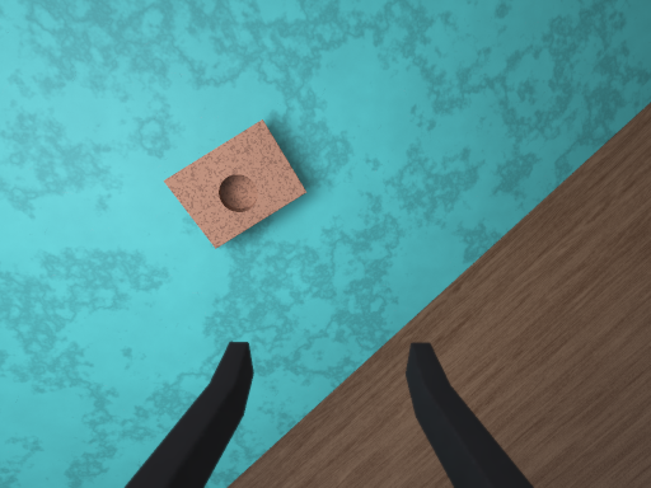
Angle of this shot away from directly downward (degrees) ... 20
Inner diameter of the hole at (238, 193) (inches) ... 1.4
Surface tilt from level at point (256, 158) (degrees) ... 0
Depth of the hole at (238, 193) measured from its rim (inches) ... 0.7
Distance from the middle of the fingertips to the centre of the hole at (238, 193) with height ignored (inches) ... 2.2
